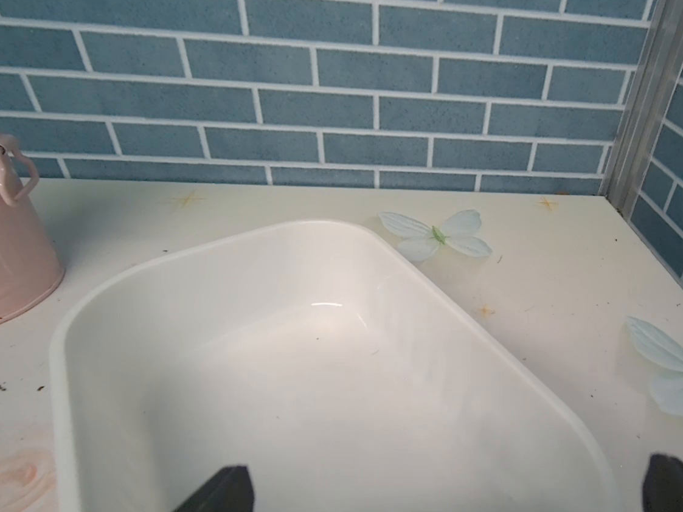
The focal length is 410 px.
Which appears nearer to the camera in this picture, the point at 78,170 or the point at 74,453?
the point at 74,453

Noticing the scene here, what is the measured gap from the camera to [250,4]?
16.35 inches

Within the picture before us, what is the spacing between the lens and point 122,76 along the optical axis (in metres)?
0.481

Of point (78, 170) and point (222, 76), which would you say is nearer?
point (222, 76)

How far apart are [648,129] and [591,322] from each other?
0.253 meters

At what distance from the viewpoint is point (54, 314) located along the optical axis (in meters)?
0.338

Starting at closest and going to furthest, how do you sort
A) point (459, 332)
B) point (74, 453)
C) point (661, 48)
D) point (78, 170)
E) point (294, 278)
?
point (74, 453) < point (459, 332) < point (294, 278) < point (661, 48) < point (78, 170)

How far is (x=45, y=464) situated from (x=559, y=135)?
1.572ft

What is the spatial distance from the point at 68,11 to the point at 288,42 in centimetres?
20.4

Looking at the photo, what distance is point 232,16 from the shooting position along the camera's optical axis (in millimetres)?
425

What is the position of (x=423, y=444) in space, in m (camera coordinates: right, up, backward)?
(0.048, -0.100, -0.231)

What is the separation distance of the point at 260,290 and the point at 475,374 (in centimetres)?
15.8

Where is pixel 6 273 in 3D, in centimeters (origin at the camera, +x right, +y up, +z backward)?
(-20.6, -1.0, -32.2)

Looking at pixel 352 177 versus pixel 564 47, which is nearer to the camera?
pixel 564 47

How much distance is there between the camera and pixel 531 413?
177 millimetres

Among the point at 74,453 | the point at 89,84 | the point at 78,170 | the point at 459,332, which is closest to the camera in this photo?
the point at 74,453

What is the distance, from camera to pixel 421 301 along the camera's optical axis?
0.237 metres

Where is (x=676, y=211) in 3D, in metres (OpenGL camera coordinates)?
(0.356, 0.044, -0.369)

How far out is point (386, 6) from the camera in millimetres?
389

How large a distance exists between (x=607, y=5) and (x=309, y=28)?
0.292m

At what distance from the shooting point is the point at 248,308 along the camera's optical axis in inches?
12.03

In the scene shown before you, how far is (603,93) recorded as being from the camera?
0.384 meters

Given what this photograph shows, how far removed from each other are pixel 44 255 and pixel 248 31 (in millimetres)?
249
